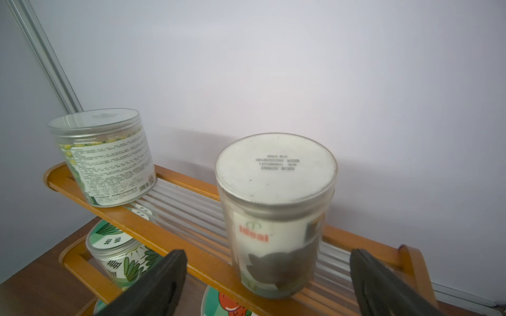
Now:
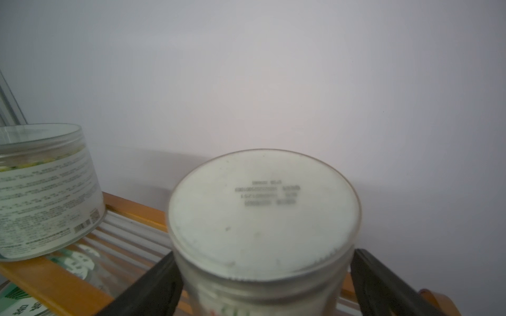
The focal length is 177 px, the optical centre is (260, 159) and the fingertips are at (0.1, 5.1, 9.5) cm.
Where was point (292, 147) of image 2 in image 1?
[300, 132]
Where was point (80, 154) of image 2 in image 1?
[140, 133]
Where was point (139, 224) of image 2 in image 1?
[181, 189]
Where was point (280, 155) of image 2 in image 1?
[289, 138]
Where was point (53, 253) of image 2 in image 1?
[126, 205]
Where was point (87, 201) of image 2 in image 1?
[146, 169]
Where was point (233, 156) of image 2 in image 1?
[255, 137]
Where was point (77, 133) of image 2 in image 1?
[138, 117]
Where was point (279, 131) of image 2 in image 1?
[292, 115]
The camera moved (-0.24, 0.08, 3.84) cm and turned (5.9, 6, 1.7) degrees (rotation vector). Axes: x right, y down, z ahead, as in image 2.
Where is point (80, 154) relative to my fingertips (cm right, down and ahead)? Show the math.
Same point in image 1: (140, 133)
Lens distortion: small
Without the rotation = (140, 133) rotated by (-5.9, -6, -1.7) degrees = (112, 154)
Shift in x = 112 - 80 = 32 px
Pixels from centre = 112 - 260 = -148 px
Depth = (focal length * move right - pixels from centre * move ahead) / shift = (177 * (-0.24) - (-148) * 3.84) / 32 = (-42.48 - (-568.32)) / 32 = 525.84 / 32 = 16.4 cm
Right of the camera = (x - centre x) * depth / focal length = (80 - 260) * 16.4 / 177 = -16.7 cm
Down from the camera = (y - centre y) * depth / focal length = (154 - 159) * 16.4 / 177 = -0.5 cm
Offset = (right, down, depth) - fingertips = (-16.7, -0.5, 16.4) - (0.1, 5.1, 9.5) = (-16.8, -5.6, 6.9) cm
Would closing now pinch that exact spot? no
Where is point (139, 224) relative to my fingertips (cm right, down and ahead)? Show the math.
Same point in image 1: (181, 189)
Lens distortion: small
Without the rotation = (181, 189) rotated by (-5.9, -6, -1.7) degrees = (157, 213)
Shift in x = 157 - 139 = 18 px
Pixels from centre = 157 - 260 = -103 px
Depth = (focal length * move right - pixels from centre * move ahead) / shift = (177 * (-0.24) - (-103) * 3.84) / 18 = (-42.48 - (-395.52)) / 18 = 353.04 / 18 = 19.6 cm
Right of the camera: about -13.5 cm
Down from the camera: about 6.8 cm
Offset = (right, down, depth) - fingertips = (-13.5, 6.8, 19.6) - (0.1, 5.1, 9.5) = (-13.6, 1.7, 10.1) cm
Would closing now pinch that exact spot? no
